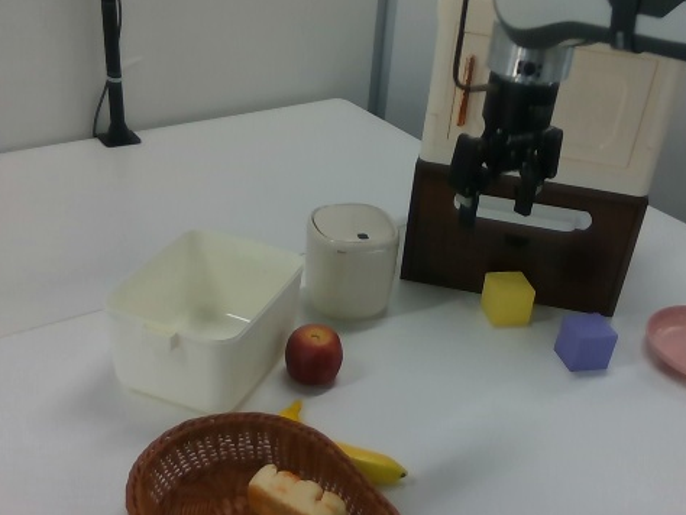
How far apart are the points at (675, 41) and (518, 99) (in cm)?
25.0
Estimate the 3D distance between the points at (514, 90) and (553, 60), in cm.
4.8
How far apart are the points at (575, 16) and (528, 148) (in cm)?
24.5
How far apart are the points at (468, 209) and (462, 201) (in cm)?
1.1
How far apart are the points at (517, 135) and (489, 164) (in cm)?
4.2
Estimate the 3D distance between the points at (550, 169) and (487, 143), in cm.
11.1
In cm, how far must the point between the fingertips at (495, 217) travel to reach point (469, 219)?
5.0
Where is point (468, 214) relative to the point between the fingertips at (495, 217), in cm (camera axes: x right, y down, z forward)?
-3.6, 0.1, -4.1
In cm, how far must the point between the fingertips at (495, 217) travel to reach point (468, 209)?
5.9
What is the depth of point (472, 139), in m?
0.923
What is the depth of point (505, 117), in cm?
92.1
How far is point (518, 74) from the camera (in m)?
0.890
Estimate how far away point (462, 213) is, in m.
0.976
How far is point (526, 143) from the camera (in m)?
0.963
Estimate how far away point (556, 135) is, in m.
0.987
